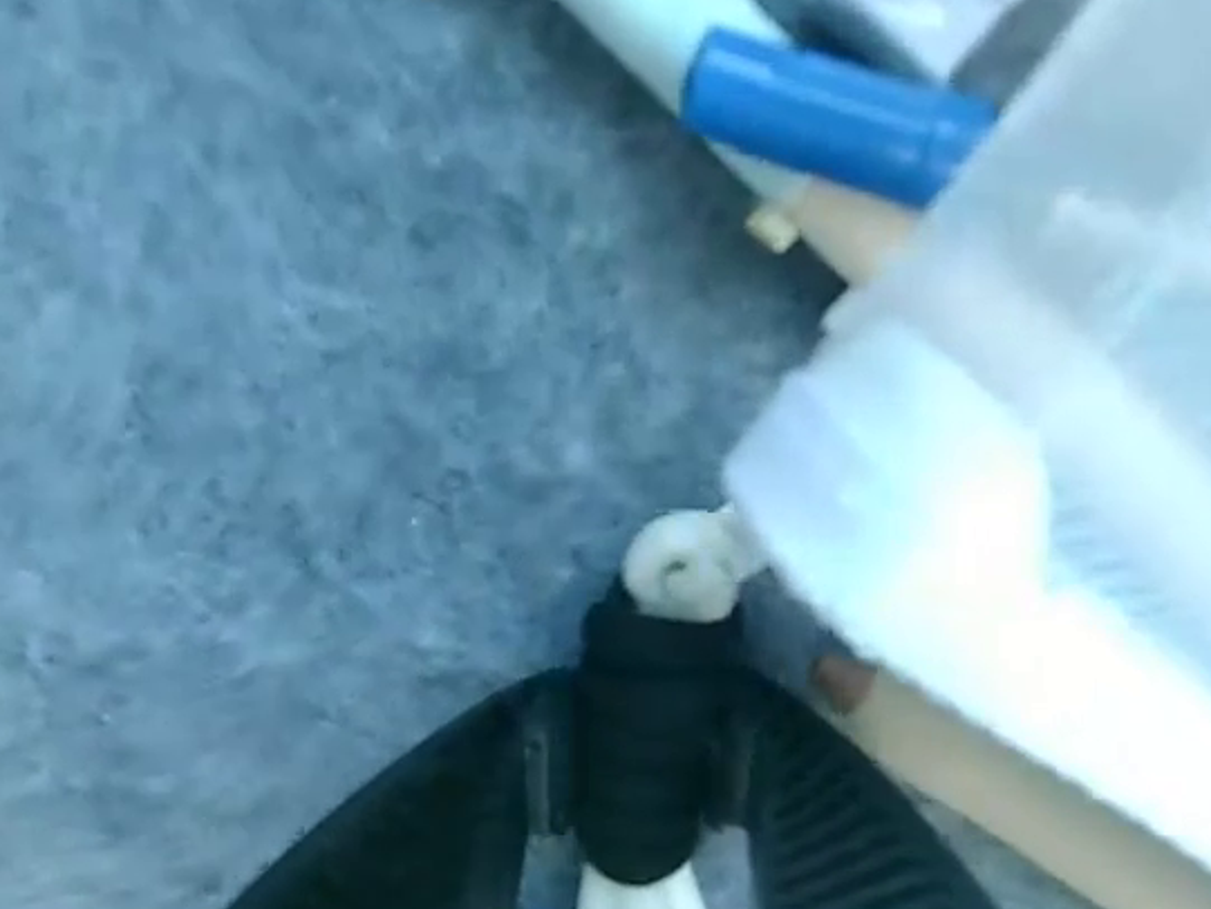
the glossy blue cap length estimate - 2.4 centimeters
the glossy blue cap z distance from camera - 8.3 centimeters
